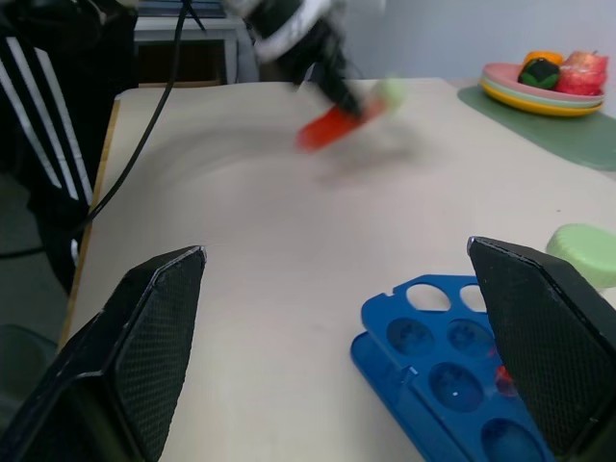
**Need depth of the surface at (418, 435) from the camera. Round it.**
Roughly 0.21 meters.

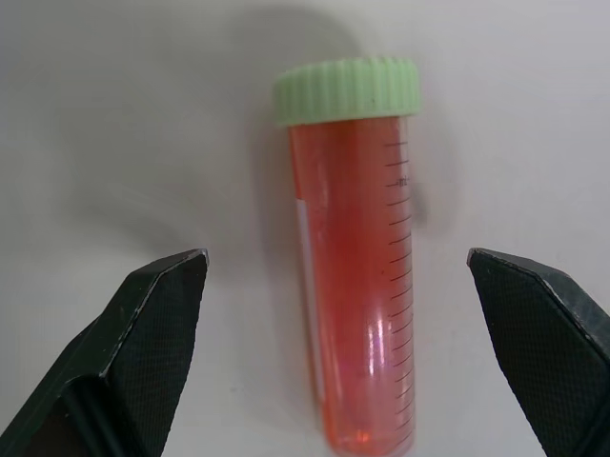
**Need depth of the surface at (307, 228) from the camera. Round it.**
Roughly 0.10 meters.

